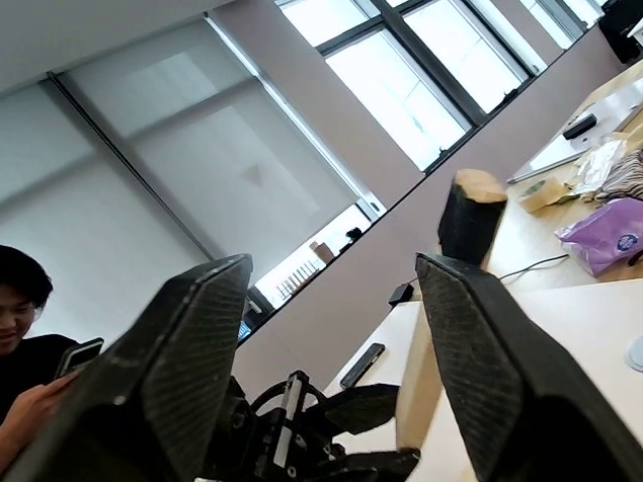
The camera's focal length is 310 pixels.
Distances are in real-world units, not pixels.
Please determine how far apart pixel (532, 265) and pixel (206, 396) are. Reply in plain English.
Just about 749 mm.

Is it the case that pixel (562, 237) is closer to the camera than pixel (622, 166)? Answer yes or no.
yes

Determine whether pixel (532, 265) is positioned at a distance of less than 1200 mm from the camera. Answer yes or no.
yes

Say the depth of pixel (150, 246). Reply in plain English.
About 1908 mm from the camera.

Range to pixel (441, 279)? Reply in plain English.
Roughly 81 mm.

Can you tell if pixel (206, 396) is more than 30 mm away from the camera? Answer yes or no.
yes

